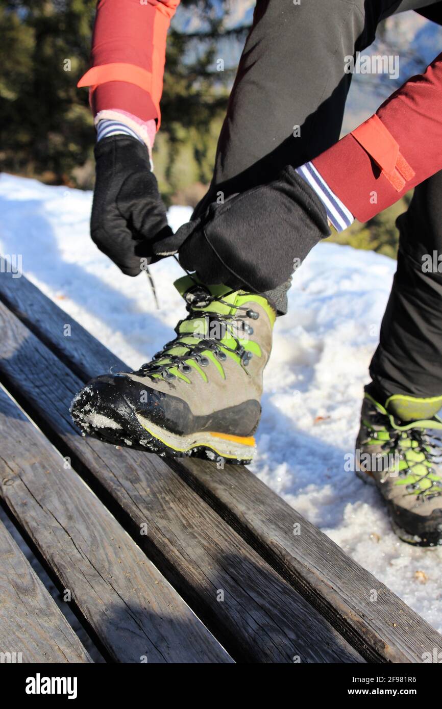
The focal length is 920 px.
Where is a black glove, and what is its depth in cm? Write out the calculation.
Pixel: (254, 235)
Endpoints: (183, 267), (321, 204)
Span in the image = √((321 - 183)² + (267 - 204)²) = 152 px
True span ≈ 18.9 cm
Depth = focal length × true span / span in the image = 920 × 18.9 / 152 = 114.4 cm
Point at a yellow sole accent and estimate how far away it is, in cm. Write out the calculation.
Pixel: (202, 441)
Endpoints: (143, 427), (253, 451)
Span in the image = √((253 - 143)² + (451 - 427)²) = 113 px
True span ≈ 16.1 cm
Depth = focal length × true span / span in the image = 920 × 16.1 / 113 = 131.1 cm
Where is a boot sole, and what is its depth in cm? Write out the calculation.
Pixel: (160, 436)
Endpoints: (72, 417), (252, 456)
Span in the image = √((252 - 72)² + (456 - 417)²) = 184 px
True span ≈ 24.4 cm
Depth = focal length × true span / span in the image = 920 × 24.4 / 184 = 122.0 cm
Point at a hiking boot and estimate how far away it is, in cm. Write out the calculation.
Pixel: (190, 382)
Endpoints: (115, 443), (274, 312)
Span in the image = √((274 - 115)² + (443 - 312)²) = 206 px
True span ≈ 29.2 cm
Depth = focal length × true span / span in the image = 920 × 29.2 / 206 = 130.4 cm
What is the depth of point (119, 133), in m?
1.376
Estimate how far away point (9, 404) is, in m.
1.452
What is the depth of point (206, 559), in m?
1.185
